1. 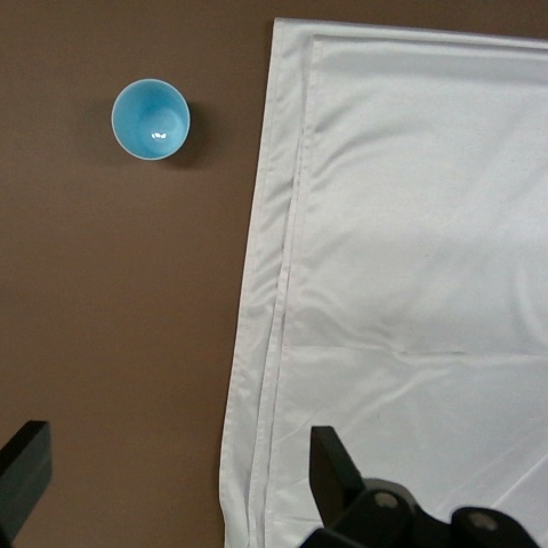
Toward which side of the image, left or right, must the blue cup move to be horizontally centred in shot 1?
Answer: right
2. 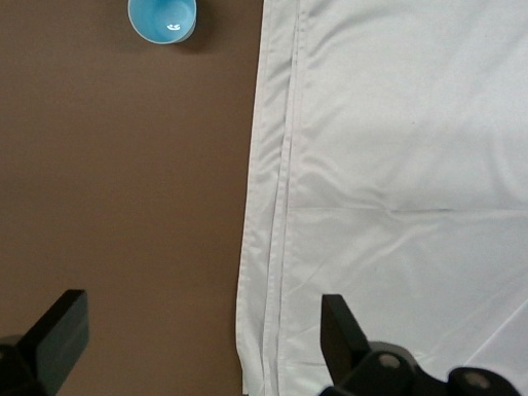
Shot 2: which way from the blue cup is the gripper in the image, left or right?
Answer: right
